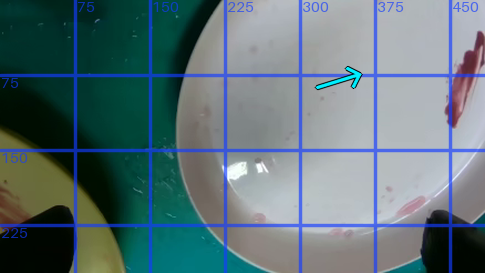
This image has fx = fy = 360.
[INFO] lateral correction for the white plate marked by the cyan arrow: Right.
